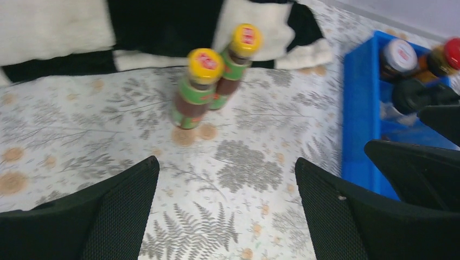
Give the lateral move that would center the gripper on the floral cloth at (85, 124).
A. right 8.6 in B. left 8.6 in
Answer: B
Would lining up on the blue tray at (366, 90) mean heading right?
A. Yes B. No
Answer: A
